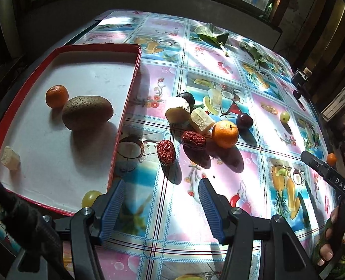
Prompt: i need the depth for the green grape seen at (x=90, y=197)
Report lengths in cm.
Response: 11.9 cm

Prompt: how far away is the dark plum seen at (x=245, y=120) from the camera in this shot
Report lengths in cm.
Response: 20.7 cm

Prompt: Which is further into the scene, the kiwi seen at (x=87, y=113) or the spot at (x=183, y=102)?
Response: the spot at (x=183, y=102)

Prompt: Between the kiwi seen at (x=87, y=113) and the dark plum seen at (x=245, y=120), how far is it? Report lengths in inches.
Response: 8.1 in

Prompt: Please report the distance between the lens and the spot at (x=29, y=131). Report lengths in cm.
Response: 14.9 cm

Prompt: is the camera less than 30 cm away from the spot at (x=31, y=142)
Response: yep

